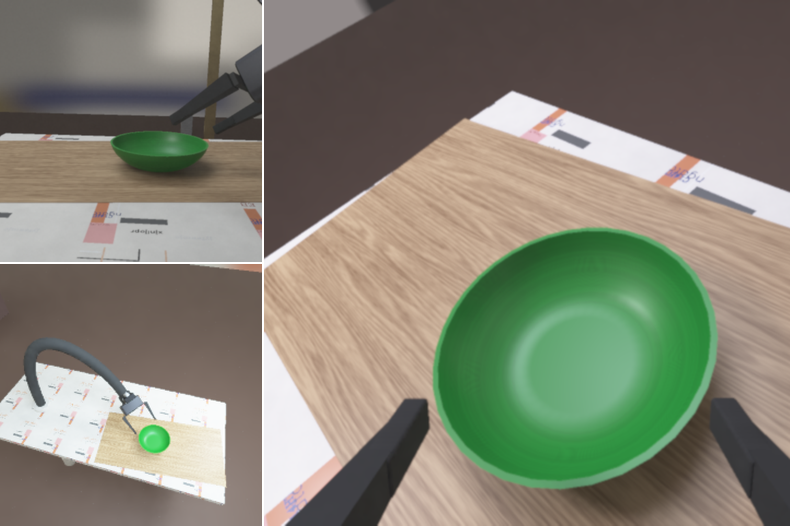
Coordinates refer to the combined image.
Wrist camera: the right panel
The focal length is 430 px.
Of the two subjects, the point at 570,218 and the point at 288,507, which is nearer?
the point at 288,507

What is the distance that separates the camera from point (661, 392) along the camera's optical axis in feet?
0.692

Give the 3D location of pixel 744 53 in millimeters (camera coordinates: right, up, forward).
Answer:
(884, 853, 1696)

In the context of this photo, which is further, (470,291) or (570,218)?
(570,218)

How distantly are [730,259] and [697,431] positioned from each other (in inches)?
4.30

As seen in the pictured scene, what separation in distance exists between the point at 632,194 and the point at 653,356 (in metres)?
0.141

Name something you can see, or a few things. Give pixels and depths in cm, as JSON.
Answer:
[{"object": "bowl", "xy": [574, 357], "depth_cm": 24.7}]

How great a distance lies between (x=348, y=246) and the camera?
40.5 cm

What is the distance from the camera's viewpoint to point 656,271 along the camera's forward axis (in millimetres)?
242

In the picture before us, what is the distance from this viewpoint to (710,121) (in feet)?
4.881

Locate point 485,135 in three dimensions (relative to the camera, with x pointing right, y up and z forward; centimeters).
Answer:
(-4.2, 13.3, 45.7)

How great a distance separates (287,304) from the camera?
1.242 feet

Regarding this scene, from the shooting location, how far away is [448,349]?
246mm

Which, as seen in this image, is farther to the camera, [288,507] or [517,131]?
[517,131]

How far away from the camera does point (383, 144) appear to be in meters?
2.206

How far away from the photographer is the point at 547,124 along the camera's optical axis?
17.06 inches

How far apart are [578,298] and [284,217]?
2.102m
